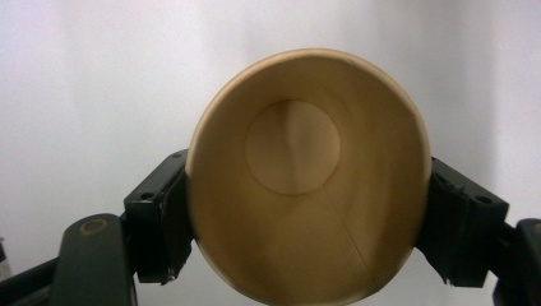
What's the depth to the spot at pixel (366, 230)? Depth: 9.6 centimeters.
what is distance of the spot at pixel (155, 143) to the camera Somewhere near 16.4 centimeters.
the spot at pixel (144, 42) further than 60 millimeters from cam Yes.
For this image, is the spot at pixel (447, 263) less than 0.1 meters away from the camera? Yes.
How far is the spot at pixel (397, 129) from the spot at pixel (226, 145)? roughly 5.9 centimeters
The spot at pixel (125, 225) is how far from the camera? 6.7 centimeters, roughly.
